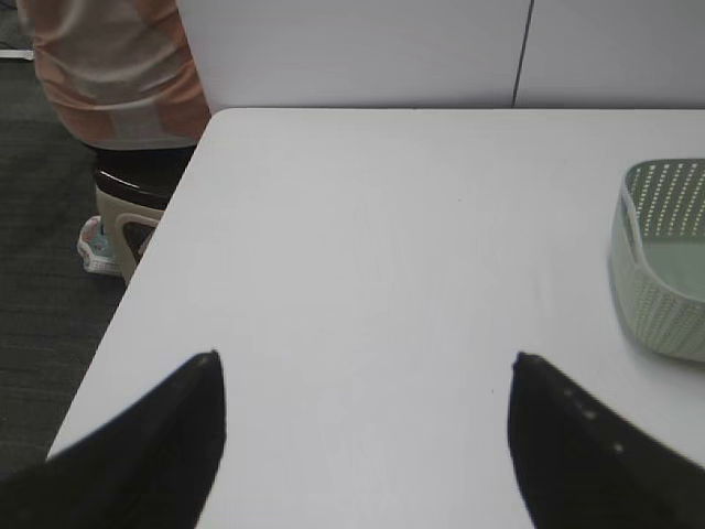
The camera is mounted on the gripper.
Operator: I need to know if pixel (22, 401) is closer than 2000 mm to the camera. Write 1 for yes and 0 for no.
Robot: 1
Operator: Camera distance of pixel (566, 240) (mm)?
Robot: 526 mm.
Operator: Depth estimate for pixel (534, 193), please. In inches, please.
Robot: 22.3 in.
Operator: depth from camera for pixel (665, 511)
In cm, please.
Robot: 6.4 cm.
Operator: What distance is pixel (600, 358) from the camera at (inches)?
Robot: 17.4 in.
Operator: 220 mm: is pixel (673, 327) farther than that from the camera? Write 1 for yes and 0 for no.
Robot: 1
